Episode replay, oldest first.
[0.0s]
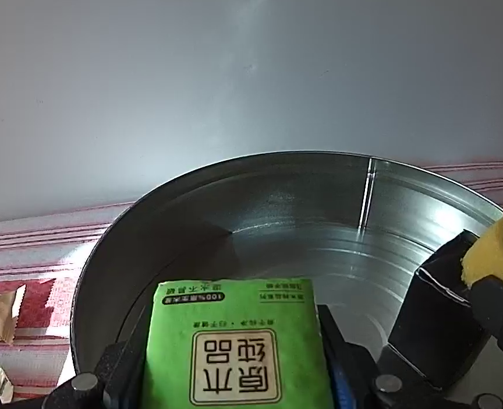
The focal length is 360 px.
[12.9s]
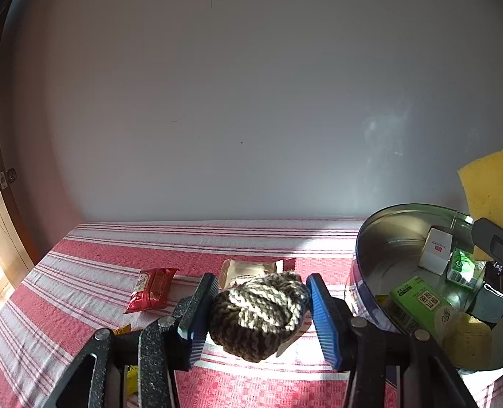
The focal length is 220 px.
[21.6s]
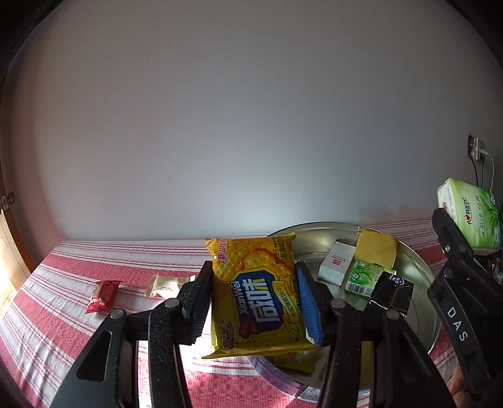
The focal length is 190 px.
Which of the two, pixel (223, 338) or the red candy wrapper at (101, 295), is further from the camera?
the red candy wrapper at (101, 295)

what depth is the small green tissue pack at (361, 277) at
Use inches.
8.7 inches

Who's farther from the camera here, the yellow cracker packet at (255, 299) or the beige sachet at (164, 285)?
the beige sachet

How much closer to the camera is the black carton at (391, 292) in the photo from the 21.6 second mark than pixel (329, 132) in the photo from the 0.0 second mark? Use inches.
7.8 inches

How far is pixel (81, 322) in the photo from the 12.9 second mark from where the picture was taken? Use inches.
7.7 inches

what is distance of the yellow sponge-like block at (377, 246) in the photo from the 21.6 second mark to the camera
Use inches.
9.5 inches

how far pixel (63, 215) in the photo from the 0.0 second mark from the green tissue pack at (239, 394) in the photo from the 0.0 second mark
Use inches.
12.0 inches

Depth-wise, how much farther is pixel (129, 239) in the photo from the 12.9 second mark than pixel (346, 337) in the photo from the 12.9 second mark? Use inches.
12.1 inches

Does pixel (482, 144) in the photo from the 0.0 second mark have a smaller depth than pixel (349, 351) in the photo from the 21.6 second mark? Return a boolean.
false

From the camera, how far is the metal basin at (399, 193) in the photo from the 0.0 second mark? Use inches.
10.3 inches

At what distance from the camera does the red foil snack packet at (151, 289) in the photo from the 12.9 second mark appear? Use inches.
8.6 inches

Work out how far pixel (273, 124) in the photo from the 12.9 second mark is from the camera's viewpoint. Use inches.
12.8 inches

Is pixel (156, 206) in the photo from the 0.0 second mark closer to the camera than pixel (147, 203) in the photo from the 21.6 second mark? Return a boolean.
true

